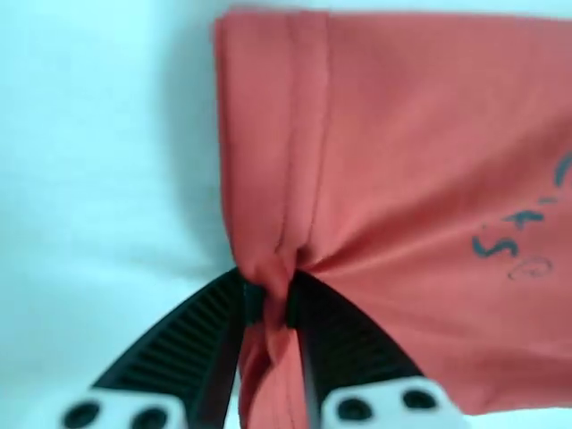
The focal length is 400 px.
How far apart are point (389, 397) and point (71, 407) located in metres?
0.057

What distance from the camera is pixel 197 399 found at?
8.0 cm

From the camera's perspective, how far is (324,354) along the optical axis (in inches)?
3.62

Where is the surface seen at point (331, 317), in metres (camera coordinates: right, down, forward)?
(0.012, 0.028, 0.108)

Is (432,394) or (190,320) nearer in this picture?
(432,394)

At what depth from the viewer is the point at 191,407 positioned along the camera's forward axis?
3.08 inches

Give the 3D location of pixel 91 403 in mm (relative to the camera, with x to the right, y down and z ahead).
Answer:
(-35, 34, 73)

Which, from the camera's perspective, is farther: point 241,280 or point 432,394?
point 241,280

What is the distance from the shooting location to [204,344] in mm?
96

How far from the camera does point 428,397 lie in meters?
0.077

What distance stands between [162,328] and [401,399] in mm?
58

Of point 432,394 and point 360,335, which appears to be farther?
point 360,335

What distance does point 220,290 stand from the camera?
4.65 inches

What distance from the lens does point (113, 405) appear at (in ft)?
0.238

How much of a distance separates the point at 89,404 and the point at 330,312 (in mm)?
61

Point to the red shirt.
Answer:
[401, 179]

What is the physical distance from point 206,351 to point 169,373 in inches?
0.40

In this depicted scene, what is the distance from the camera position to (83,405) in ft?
0.239
